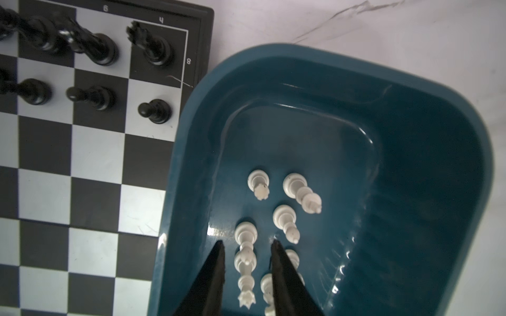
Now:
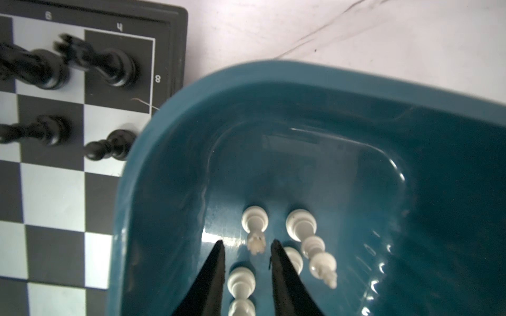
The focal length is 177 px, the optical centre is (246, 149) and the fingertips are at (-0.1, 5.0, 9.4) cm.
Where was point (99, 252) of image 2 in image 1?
[131, 202]
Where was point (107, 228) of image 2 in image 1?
[139, 181]
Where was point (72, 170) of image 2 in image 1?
[115, 132]
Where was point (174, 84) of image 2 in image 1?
[201, 66]
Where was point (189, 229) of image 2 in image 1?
[205, 188]
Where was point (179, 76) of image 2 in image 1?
[205, 60]
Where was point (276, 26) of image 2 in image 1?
[278, 27]
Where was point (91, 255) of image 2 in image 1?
[124, 204]
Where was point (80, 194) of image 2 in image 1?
[120, 152]
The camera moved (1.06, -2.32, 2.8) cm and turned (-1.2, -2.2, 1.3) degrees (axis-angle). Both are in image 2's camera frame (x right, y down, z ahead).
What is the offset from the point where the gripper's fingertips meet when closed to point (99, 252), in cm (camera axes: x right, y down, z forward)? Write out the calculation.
Match in image 1: (131, 202)
Lens distortion: small
Without the rotation = (131, 202) rotated by (1.2, 2.2, -1.3) degrees = (142, 199)
Shift in y = 199 − 252 = -53 px
Pixels from centre = 199 − 149 = 50 px
Depth = (focal length × move down − pixels from centre × move ahead) / shift = (177 × (-2.32) − 50 × 2.8) / (-53) = (-410.64 − 140) / (-53) = -550.64 / (-53) = 10.4 cm
Right of the camera ≈ -8.6 cm
Down from the camera ≈ 5.7 cm
From the fingertips = (right, down, depth) − fingertips = (-8.6, 5.7, 10.4) − (-0.1, 5.0, 9.4) = (-8.5, 0.7, 1.0) cm
Between the fingers? no
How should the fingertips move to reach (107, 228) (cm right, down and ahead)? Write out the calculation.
Match in image 1: (139, 181)
Lens distortion: small
Without the rotation = (139, 181) rotated by (1.2, 2.2, -1.3) degrees = (149, 179)
Shift in y = 179 − 228 = -49 px
Pixels from centre = 179 − 149 = 30 px
Depth = (focal length × move down − pixels from centre × move ahead) / shift = (177 × (-2.32) − 30 × 2.8) / (-49) = (-410.64 − 84) / (-49) = -494.64 / (-49) = 10.1 cm
Right of the camera ≈ -7.9 cm
Down from the camera ≈ 4.2 cm
From the fingertips = (right, down, depth) − fingertips = (-7.9, 4.2, 10.1) − (-0.1, 5.0, 9.4) = (-7.8, -0.8, 0.7) cm
Between the fingers? no
